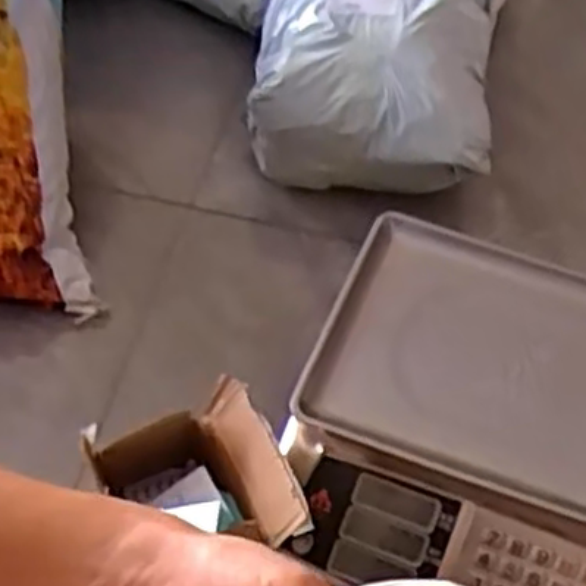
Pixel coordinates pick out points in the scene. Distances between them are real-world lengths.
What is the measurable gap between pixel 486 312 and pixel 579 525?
0.682 feet

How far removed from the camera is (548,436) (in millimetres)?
807

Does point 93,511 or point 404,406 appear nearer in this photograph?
point 93,511

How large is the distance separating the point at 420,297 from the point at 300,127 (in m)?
0.222

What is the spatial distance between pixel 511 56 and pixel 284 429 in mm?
578

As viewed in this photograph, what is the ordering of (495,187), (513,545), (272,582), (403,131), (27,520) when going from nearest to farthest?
(272,582) → (27,520) → (513,545) → (403,131) → (495,187)

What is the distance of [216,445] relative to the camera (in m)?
0.805

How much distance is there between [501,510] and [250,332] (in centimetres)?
33.1

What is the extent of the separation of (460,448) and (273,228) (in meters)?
0.363

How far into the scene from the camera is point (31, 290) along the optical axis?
964mm

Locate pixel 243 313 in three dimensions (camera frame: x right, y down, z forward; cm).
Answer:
(-5.1, 2.1, 101.1)

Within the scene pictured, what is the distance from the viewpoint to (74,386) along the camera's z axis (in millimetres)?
989

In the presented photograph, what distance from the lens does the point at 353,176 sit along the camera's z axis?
3.361ft

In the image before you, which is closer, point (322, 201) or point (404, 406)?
point (404, 406)

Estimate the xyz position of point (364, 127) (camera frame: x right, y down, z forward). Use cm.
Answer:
(7.1, -16.2, 95.9)

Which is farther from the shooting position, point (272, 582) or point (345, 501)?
point (345, 501)

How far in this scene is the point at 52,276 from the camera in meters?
0.966

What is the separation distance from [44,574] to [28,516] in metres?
0.023

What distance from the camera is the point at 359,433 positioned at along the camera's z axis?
31.65 inches

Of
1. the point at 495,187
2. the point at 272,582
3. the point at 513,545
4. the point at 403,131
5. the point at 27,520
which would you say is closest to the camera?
the point at 272,582

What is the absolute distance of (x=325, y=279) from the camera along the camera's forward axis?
1030 mm

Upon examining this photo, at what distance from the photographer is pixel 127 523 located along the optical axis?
36.6 cm

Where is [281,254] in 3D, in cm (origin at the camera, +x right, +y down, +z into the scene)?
(-1.2, -4.1, 105.2)
